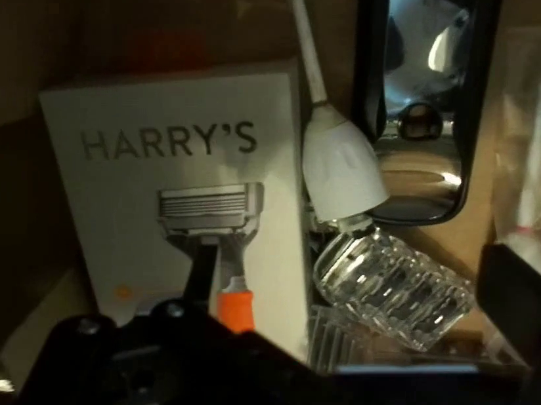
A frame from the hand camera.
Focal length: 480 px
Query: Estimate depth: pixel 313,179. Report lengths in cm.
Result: 21.2 cm, roughly.
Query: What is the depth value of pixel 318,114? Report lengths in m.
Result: Its depth is about 0.213 m.
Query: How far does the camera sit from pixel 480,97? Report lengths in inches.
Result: Roughly 8.4 in from the viewpoint.
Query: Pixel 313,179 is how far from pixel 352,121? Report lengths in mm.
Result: I'd say 38 mm.
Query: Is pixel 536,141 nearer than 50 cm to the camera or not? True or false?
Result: true
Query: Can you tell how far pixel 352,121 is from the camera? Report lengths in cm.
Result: It's about 22.7 cm away.
